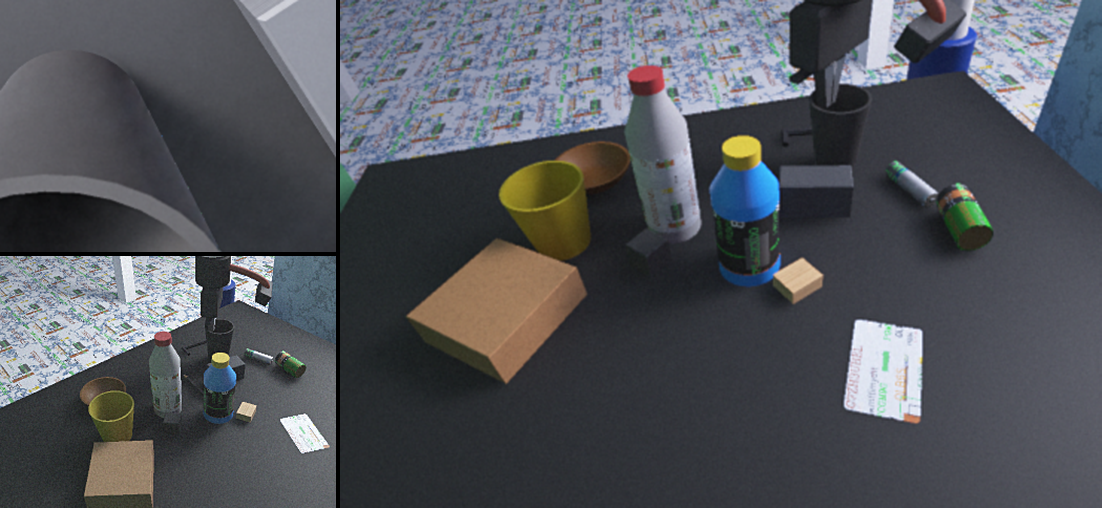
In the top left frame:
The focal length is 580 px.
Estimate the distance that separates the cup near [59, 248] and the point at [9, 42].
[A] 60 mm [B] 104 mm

[A] 60 mm

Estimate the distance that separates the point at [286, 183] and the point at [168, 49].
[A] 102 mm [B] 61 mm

[B] 61 mm

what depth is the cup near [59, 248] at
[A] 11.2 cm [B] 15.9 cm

[B] 15.9 cm

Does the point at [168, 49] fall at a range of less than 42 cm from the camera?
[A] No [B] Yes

[B] Yes

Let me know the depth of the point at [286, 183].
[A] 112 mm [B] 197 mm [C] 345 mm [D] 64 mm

[B] 197 mm

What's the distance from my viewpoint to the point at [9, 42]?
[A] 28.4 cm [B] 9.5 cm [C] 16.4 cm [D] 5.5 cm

[C] 16.4 cm

